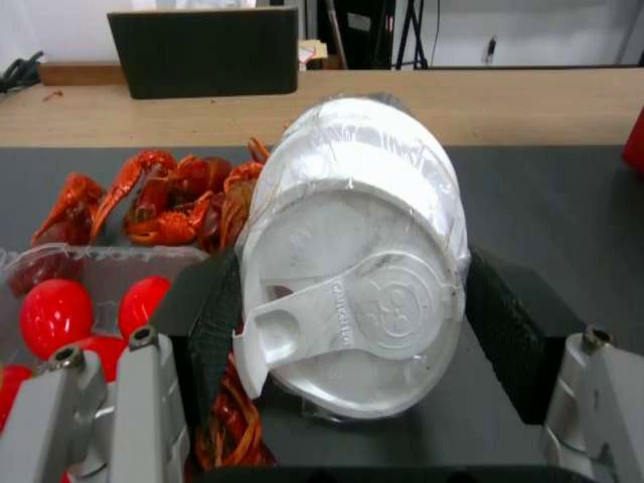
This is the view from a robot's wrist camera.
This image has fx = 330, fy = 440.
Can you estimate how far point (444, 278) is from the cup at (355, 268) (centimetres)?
2.8 centimetres
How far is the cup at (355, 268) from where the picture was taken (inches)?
Roughly 3.9 inches from the viewpoint.
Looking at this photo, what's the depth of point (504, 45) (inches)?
Maybe 91.7 inches.
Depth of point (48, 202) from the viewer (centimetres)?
It's 25.9 centimetres away.
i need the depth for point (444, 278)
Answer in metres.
Point (444, 278) sits about 0.101 metres away.
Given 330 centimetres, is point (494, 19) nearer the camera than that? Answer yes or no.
Yes
